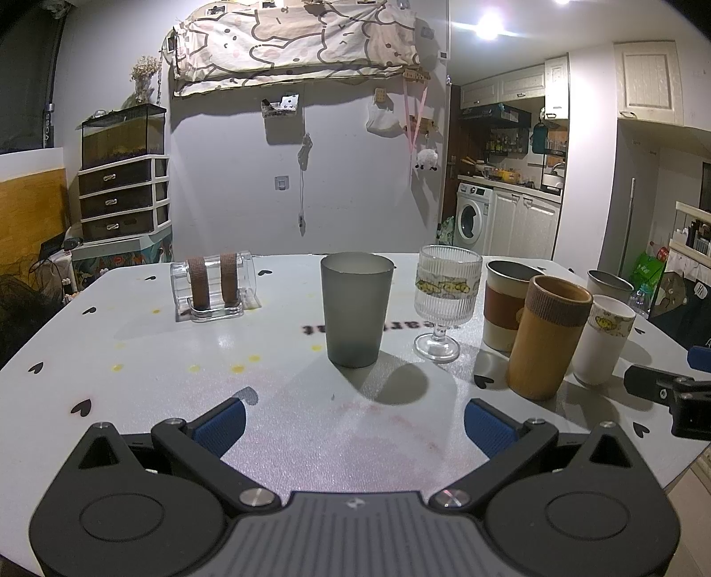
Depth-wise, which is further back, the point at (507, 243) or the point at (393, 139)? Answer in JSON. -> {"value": "point at (507, 243)"}
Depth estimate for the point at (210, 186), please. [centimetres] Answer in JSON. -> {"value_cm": 116.0}
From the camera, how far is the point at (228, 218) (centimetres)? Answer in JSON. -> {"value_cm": 123.6}
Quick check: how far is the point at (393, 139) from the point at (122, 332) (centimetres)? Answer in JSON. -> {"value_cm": 119.5}
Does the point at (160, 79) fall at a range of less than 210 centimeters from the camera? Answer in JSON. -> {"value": true}
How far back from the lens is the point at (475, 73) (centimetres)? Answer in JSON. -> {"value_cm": 229.6}
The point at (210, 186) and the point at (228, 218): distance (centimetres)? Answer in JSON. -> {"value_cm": 15.9}
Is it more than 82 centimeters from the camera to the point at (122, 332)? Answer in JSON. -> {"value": false}
